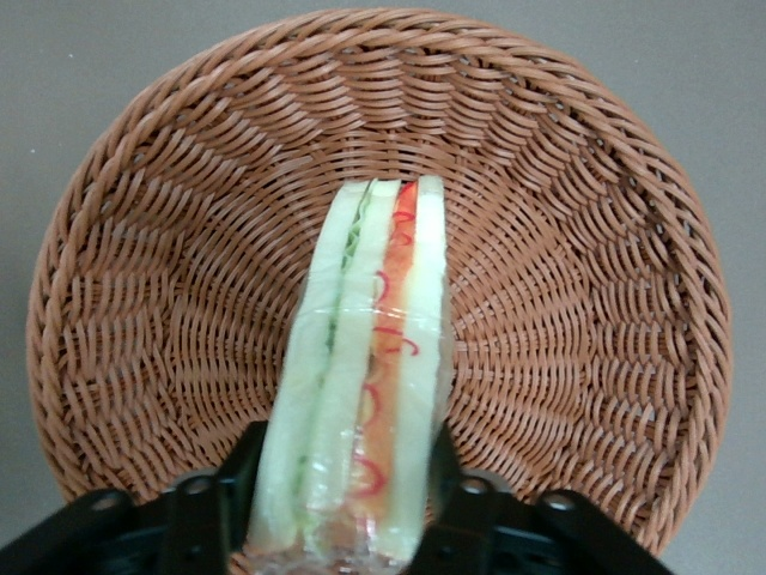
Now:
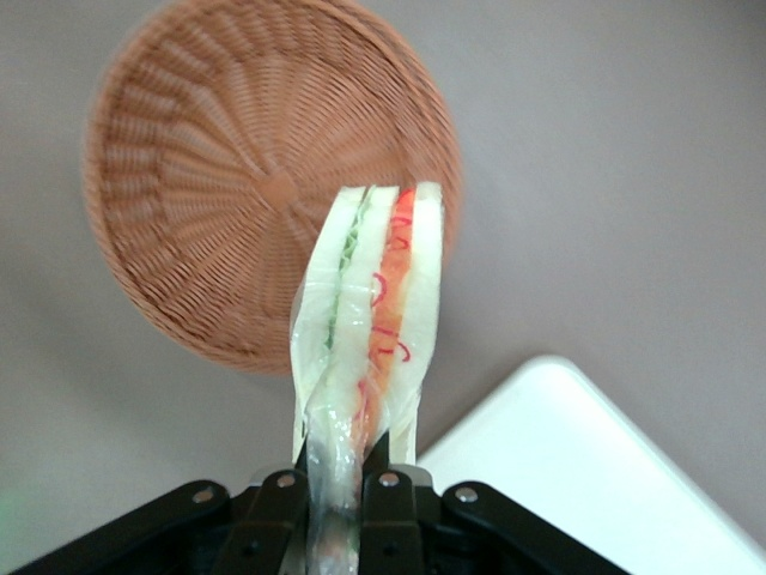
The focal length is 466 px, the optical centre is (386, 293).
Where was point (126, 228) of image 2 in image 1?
[94, 362]
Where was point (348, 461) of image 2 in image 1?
moved
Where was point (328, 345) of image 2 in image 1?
moved
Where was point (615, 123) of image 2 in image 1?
out of view
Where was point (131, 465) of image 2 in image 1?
out of view
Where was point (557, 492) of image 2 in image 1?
out of view
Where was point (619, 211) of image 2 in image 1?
out of view
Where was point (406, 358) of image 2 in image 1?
moved
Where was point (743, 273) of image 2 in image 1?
out of view
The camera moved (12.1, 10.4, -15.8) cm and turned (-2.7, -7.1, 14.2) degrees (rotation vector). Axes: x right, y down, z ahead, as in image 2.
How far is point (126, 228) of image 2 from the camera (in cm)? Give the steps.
Match in image 1: (94, 362)
Lens distortion: small
Without the rotation = (94, 362) rotated by (2.7, 7.1, -14.2) degrees = (191, 394)
Disparity in y = 394 - 228 = 166 px
Pixels from centre = 394 - 293 = 101 px
Depth = (focal length * move down - pixels from centre * move ahead) / disparity = (466 * 10.4 - 101 * (-15.8)) / 166 = (4846.4 - (-1595.8)) / 166 = 6442.2 / 166 = 38.8 cm
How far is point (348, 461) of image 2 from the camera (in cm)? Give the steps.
Match in image 1: it moved, so can't triangulate
Depth by eye ~ 12.8 cm
